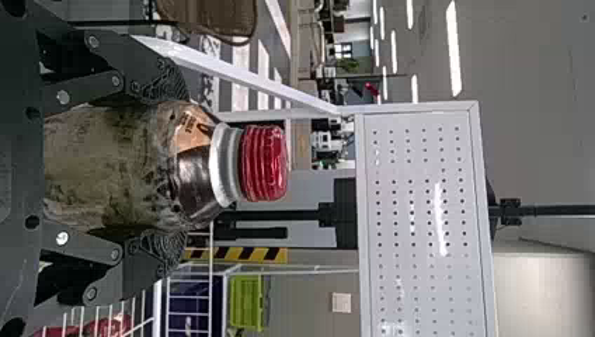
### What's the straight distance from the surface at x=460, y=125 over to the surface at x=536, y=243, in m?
~2.348 metres

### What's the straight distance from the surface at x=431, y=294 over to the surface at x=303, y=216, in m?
~0.954 metres

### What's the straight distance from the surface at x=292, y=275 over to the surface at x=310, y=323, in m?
~0.328 metres

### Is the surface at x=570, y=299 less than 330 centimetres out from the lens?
yes

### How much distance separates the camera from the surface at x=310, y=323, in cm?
~201.9 centimetres

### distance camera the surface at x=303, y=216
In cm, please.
~138.8 centimetres

